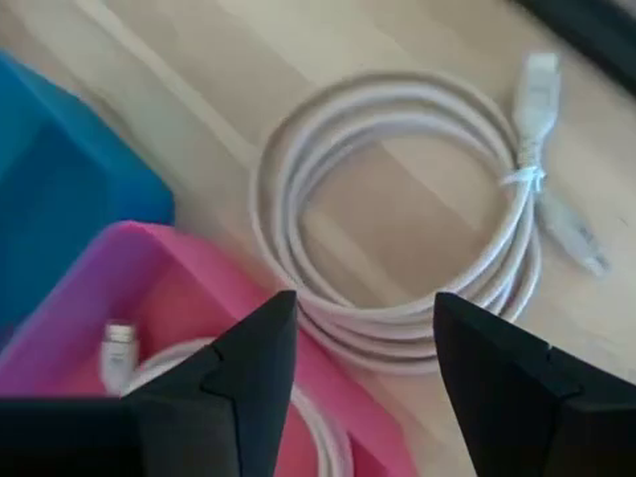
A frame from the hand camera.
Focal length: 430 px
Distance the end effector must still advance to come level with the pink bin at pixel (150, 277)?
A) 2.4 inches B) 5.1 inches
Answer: B
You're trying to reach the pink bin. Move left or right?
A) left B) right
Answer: A
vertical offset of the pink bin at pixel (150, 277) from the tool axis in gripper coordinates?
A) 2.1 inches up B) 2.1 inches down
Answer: B
